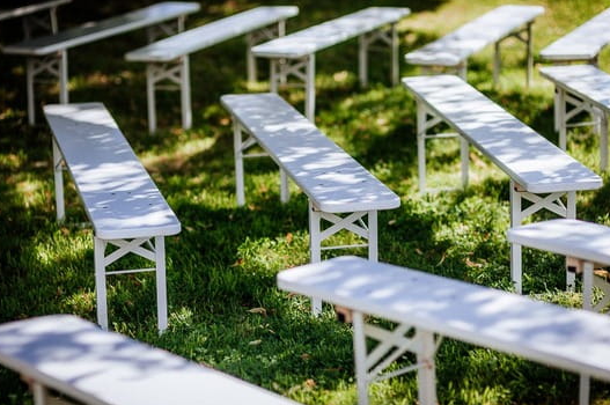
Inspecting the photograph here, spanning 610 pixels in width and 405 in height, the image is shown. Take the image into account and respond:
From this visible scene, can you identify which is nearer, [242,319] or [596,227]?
[596,227]

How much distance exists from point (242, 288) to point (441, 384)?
74.9 inches

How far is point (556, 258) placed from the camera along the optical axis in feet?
23.0

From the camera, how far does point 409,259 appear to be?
7.19 meters

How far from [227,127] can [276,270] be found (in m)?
4.01

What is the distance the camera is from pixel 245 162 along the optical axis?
379 inches

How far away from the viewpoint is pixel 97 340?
14.7ft

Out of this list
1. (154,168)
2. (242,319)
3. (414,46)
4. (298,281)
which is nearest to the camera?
(298,281)

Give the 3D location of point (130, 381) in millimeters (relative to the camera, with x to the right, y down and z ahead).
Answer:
(-720, 737, 4099)

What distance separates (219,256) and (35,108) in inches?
197

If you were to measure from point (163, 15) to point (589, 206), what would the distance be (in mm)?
6553

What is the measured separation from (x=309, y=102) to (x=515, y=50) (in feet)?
12.7

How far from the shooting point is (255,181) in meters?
9.01

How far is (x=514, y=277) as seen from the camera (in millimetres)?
6574

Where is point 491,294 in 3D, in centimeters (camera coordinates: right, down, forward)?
(84, 42, 449)

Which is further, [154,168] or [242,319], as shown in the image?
[154,168]

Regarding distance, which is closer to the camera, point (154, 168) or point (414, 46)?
point (154, 168)

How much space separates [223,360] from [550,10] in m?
10.2

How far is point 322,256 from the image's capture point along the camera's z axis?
7425mm

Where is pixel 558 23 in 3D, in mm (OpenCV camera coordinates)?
(3536, -2494, 13828)

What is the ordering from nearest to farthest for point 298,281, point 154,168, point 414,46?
point 298,281
point 154,168
point 414,46

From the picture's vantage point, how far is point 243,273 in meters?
7.00

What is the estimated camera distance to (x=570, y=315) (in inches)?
167
